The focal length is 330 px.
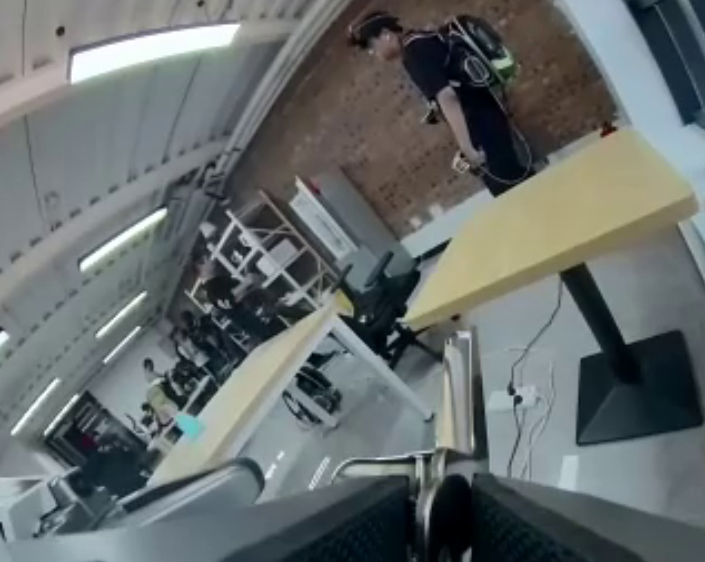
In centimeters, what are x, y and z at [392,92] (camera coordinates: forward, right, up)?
(307.4, 31.8, 184.2)

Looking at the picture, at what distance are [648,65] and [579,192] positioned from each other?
136.0cm

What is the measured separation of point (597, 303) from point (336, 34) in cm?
346.9

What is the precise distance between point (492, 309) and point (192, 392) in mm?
3265

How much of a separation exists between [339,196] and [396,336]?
1927mm

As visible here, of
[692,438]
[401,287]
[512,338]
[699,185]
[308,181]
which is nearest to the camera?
[692,438]

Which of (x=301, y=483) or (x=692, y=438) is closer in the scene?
(x=692, y=438)

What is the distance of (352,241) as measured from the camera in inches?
127.02

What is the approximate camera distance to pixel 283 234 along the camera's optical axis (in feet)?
16.08

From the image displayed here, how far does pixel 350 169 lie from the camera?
3817 millimetres

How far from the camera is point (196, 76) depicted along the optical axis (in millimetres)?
2982

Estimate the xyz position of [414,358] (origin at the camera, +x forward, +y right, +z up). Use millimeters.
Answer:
(2157, 401, -516)

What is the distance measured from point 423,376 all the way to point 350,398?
2.518ft

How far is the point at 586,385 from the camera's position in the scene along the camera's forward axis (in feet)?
3.27

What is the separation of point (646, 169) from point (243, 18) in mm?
3331

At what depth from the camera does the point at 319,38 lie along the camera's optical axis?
308.5 cm

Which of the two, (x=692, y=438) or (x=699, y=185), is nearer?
(x=692, y=438)

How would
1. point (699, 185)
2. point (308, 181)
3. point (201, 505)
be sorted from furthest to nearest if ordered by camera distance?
point (308, 181) > point (699, 185) > point (201, 505)

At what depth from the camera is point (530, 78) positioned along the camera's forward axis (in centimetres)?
234.7

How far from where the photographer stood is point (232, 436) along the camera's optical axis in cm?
105.6

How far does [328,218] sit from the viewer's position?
310.7cm

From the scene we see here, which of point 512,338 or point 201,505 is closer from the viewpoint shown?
point 201,505

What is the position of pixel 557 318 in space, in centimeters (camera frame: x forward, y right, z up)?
(141.2, 97.9, -17.6)
